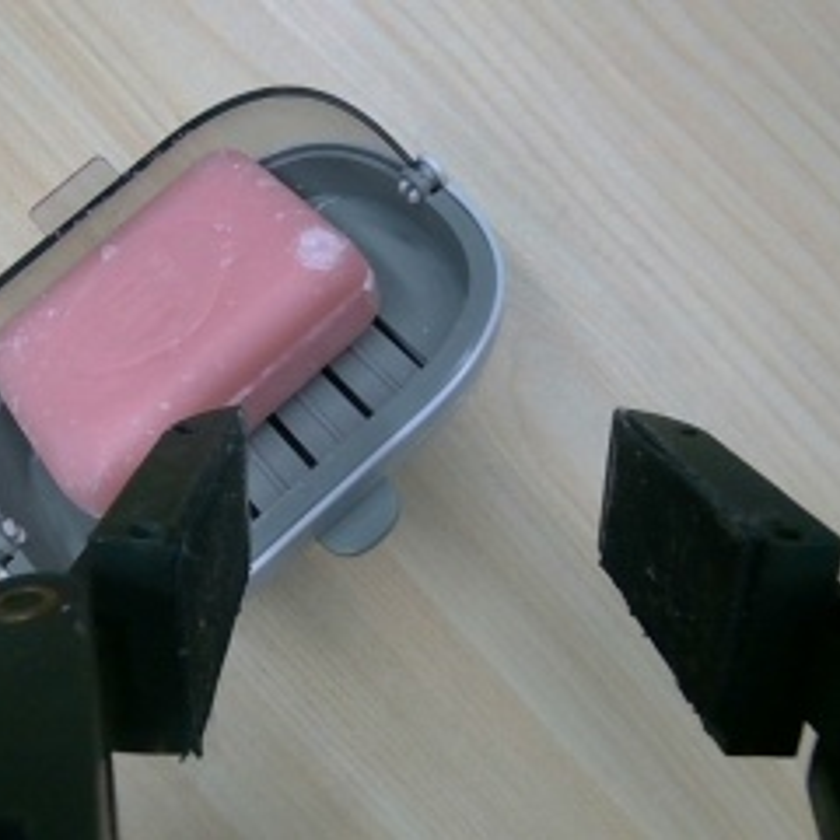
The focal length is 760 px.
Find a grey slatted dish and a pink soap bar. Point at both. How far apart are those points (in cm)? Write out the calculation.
Grey slatted dish: pixel (446, 316), depth ≈ 18.6 cm
Pink soap bar: pixel (183, 323), depth ≈ 16.2 cm
Gap across the image ≈ 5.9 cm
Depth gap = 18.6 - 16.2 = 2.4 cm
Straight-line distance = √(gap across the image² + depth gap²) = √(5.9² + 2.4²) = 6.4 cm
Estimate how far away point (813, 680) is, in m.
0.074
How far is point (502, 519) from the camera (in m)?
0.217
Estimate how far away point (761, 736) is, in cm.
7.7
